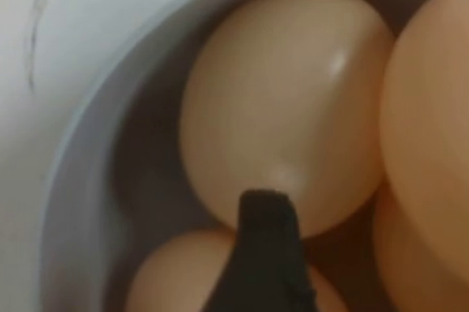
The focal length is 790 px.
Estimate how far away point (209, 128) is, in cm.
14.1
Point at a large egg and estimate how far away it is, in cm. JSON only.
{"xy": [284, 88], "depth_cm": 13.6}
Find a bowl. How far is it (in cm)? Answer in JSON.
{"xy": [120, 199], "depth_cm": 16.4}
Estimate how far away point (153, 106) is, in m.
0.161
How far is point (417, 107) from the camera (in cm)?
12.3
